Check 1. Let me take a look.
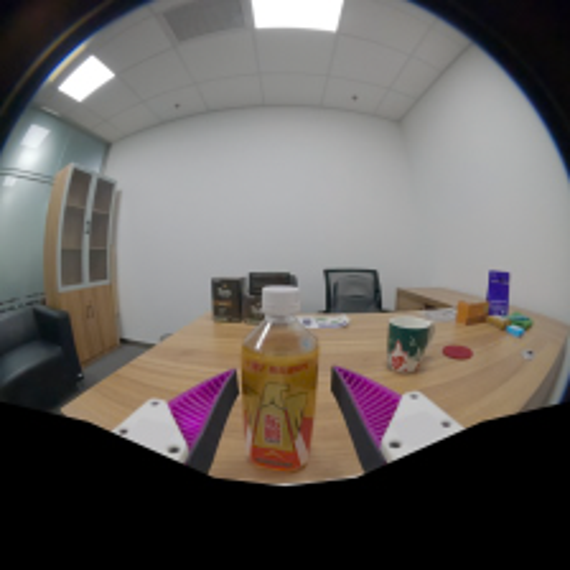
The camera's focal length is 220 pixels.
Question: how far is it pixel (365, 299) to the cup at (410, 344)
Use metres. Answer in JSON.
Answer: {"value_m": 1.142}

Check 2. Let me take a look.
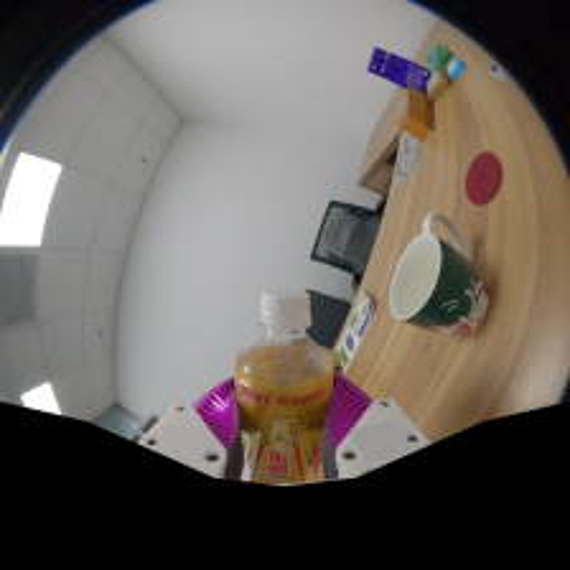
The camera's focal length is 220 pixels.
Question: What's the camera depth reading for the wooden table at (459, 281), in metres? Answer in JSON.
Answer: {"value_m": 0.135}

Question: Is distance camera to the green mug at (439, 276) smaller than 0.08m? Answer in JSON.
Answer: {"value": false}

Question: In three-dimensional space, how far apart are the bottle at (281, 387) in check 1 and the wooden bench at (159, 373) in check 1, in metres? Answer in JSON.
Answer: {"value_m": 0.329}

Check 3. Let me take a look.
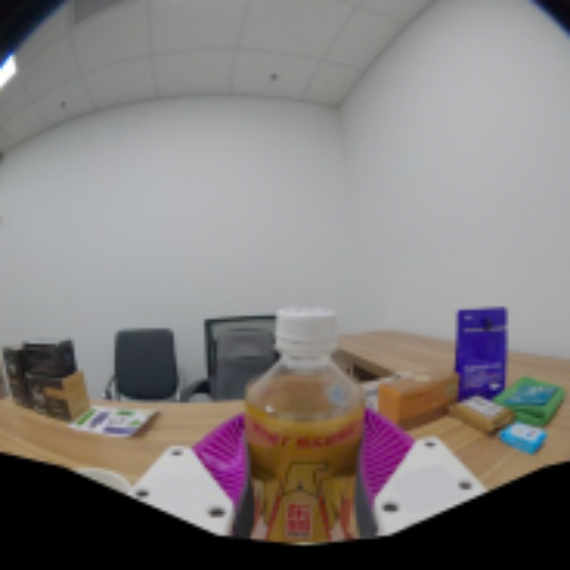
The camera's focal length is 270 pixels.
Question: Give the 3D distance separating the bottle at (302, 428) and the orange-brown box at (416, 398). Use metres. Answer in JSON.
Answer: {"value_m": 0.390}

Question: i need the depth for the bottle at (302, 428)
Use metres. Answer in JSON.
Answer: {"value_m": 0.087}

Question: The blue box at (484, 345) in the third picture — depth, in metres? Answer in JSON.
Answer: {"value_m": 0.425}

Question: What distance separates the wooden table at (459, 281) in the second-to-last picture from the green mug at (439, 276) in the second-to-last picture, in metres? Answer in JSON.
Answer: {"value_m": 0.025}

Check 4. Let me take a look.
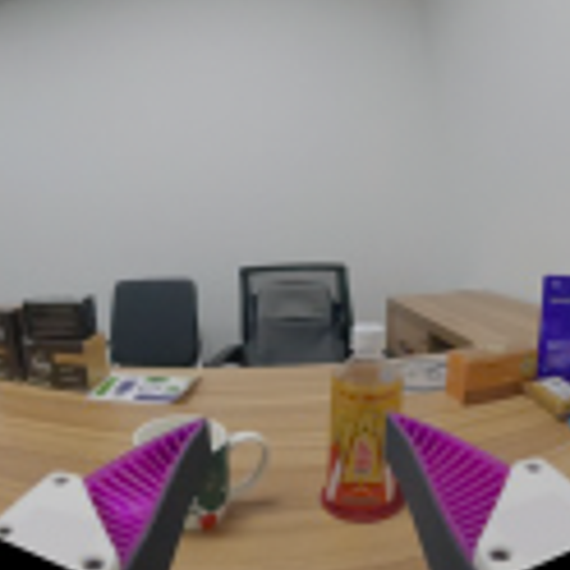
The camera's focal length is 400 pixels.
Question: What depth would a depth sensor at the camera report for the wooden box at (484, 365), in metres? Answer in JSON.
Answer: {"value_m": 0.564}

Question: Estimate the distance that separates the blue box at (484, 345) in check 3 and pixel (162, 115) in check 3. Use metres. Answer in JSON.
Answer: {"value_m": 2.268}

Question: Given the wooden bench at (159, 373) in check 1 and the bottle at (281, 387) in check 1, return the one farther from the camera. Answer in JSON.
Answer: {"value": "wooden bench"}

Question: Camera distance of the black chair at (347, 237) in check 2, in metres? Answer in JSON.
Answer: {"value_m": 1.231}

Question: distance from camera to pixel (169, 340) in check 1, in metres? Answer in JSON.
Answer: {"value_m": 0.525}

